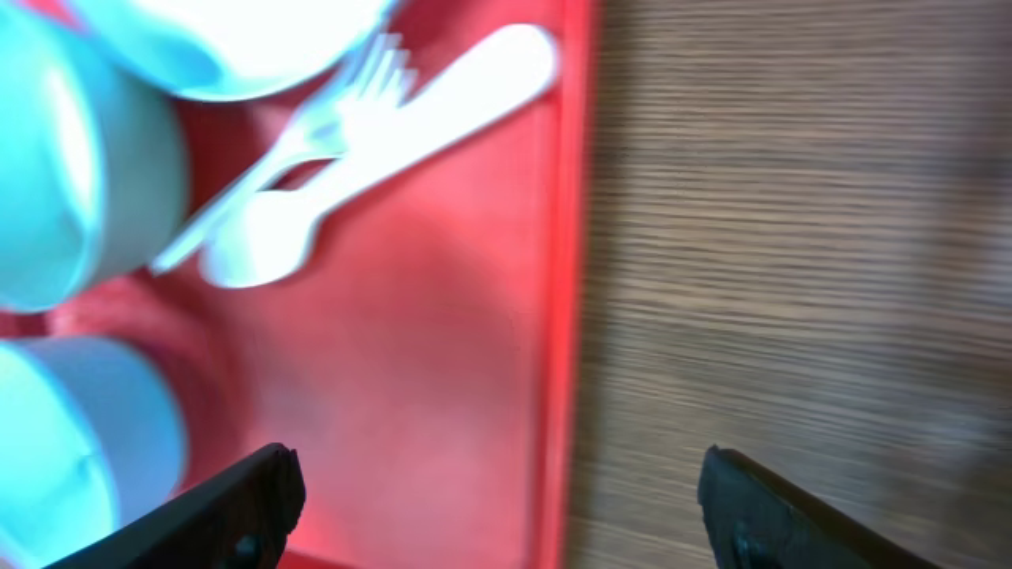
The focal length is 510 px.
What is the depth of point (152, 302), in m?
0.247
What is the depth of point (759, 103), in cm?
14.8
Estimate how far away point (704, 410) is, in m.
0.173
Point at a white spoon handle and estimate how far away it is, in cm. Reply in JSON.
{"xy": [503, 71], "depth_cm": 15.9}
